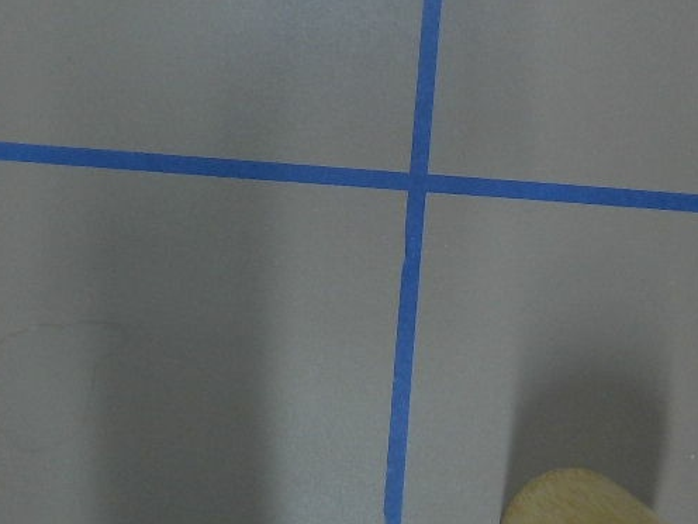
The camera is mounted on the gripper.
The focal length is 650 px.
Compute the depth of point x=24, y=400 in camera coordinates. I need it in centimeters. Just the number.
35.6

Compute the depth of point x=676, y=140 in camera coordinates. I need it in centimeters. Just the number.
35.7

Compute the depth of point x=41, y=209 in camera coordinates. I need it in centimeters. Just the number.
35.3

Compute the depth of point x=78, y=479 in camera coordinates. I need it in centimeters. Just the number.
35.8

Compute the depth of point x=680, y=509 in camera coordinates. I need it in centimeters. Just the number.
36.5

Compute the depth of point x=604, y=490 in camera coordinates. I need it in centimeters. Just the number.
33.7

